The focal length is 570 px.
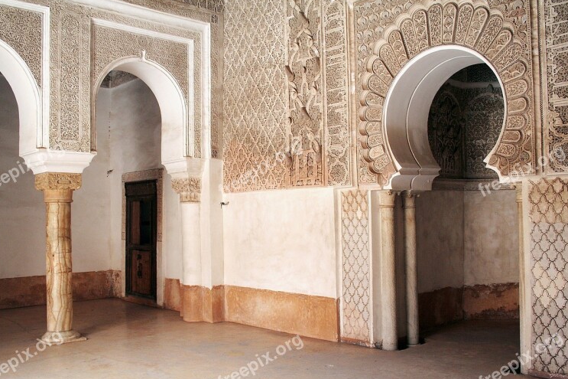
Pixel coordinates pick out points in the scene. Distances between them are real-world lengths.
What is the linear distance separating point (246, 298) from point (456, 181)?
2928 millimetres

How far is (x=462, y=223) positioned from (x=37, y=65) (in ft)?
17.1

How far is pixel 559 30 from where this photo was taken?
4.35 meters

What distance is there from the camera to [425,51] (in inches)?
203

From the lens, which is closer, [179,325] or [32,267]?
[179,325]

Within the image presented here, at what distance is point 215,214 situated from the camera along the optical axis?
281 inches

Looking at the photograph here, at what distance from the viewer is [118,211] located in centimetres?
952

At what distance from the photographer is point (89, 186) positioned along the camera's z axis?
9431 mm

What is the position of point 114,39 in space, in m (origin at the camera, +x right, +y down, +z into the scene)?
(-1.91, -1.69, 6.44)

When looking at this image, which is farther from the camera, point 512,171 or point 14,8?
point 14,8

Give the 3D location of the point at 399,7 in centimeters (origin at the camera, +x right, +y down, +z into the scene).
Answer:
(108, -171, 539)

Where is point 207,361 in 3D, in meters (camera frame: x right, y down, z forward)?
(-0.71, 1.58, 5.26)

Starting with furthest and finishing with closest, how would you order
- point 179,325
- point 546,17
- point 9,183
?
point 9,183, point 179,325, point 546,17

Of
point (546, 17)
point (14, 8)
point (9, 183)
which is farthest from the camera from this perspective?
point (9, 183)

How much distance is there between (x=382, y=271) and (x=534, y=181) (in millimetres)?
1732

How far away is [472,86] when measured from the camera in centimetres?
713

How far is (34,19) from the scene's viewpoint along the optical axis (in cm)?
585

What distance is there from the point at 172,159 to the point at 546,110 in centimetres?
434

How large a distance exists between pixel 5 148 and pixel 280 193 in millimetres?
4647

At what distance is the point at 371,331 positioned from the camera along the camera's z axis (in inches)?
218

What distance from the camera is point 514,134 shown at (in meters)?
4.54

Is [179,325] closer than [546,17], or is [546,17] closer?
[546,17]

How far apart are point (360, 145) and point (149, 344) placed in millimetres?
2985
